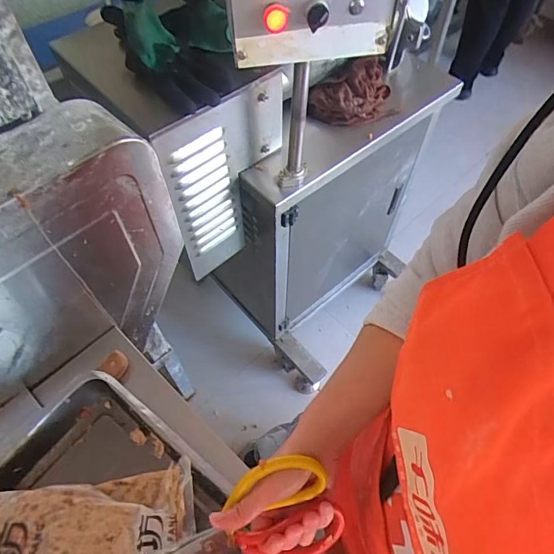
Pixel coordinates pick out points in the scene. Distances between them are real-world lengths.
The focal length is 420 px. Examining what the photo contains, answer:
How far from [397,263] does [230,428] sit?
2.658 feet

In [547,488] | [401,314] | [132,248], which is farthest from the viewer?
[132,248]

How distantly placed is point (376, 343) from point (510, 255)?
214 mm

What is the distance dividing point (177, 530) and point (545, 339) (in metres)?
0.41

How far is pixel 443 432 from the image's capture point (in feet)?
0.79

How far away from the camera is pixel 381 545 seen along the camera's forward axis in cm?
36.9

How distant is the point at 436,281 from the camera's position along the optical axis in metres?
0.25

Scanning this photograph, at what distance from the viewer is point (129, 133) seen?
1.524 feet

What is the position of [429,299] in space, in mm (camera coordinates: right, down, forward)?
(95, 14, 260)

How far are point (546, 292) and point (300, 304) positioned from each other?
3.598 ft

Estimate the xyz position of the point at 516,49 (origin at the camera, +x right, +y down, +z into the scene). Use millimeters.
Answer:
(1301, -1235, 2260)

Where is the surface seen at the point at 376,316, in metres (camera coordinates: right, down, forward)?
(0.098, 0.039, 0.409)

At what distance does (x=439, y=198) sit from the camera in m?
1.74

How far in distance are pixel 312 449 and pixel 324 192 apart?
566 millimetres

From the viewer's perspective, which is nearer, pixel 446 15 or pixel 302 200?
pixel 302 200

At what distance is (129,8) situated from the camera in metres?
0.60

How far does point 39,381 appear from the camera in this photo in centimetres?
58.5

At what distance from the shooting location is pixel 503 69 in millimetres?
2193

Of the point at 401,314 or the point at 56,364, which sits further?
the point at 56,364

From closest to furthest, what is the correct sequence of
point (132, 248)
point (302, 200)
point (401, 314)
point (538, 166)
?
point (538, 166), point (401, 314), point (132, 248), point (302, 200)

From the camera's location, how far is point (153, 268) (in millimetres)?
630

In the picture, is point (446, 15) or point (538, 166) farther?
point (446, 15)

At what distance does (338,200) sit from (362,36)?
0.44 meters
